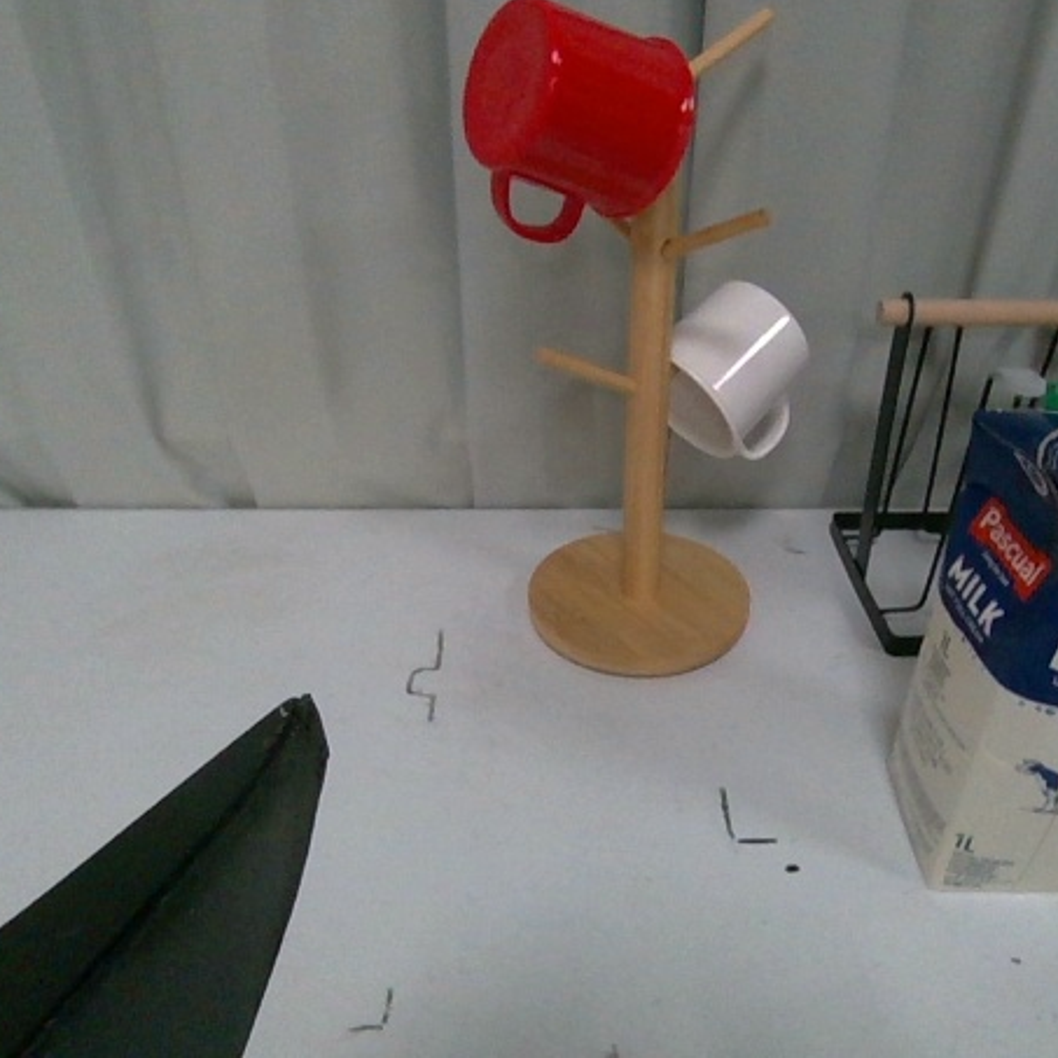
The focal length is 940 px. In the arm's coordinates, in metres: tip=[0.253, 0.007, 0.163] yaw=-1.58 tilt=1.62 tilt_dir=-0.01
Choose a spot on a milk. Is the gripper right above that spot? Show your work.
Milk: at (1042, 641)
Going straight down, the gripper lands: below the picture
Gap right in the picture ~ 0.140 m
Gap up in the picture ~ 0.170 m
Picture right, in the arm's axes = (cos(yaw), sin(yaw)) = (cos(-1.58), sin(-1.58)) = (-0.009, -1.000)
Picture up, in the arm's axes = (-sin(yaw), cos(yaw)) = (1.000, -0.009)
Move = gap right * picture right + gap up * picture up = 0.140 * (-0.009, -1.000) + 0.170 * (1.000, -0.009) = (0.169, -0.142) m
Goal = tip + move = (0.253, 0.007) + (0.169, -0.142) = (0.422, -0.135) m
Distance to move = sqrt(0.169**2 + (-0.142)**2) = 0.221 m
Lined up (within 0.02 m)? 0.221 >= 0.02, so no
